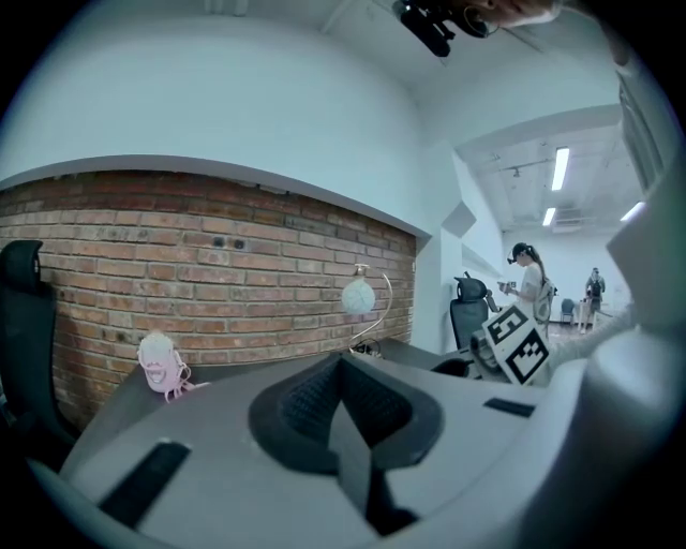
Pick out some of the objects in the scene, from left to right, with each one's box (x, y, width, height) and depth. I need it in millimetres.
- white globe lamp: [341, 264, 51, 87]; 572 mm
- black office chair: [450, 277, 39, 73]; 861 mm

